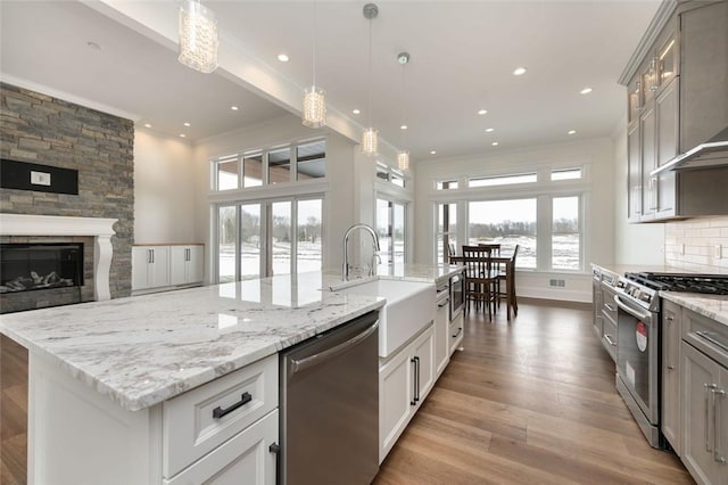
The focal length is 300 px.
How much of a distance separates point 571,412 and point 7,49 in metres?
6.55

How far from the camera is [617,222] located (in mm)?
5074

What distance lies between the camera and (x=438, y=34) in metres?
2.71

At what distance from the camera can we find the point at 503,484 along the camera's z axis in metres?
1.48

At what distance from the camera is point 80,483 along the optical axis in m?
0.80

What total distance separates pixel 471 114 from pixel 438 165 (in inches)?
96.8

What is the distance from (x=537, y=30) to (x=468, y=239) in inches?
176

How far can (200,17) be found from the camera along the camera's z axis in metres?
1.47

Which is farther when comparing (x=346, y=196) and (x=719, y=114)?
(x=346, y=196)

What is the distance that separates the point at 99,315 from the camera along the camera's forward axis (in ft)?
3.75

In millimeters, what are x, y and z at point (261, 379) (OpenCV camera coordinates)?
(-294, 391, 851)

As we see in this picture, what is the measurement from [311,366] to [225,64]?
9.88 ft

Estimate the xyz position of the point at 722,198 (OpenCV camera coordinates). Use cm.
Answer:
(248, -30, 205)

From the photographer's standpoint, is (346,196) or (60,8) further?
(346,196)

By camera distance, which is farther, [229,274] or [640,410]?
[229,274]

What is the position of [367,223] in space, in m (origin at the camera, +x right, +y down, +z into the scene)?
(0.07, -0.32, 5.05)

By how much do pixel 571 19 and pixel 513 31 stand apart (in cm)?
44

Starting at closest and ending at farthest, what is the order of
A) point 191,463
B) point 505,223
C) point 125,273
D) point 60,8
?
point 191,463 → point 60,8 → point 125,273 → point 505,223

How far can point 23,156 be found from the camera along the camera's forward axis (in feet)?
13.8

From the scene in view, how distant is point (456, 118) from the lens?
4.59m

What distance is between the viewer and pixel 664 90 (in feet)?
7.42

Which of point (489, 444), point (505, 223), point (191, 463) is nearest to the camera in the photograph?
point (191, 463)

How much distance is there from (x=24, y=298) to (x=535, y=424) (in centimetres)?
647
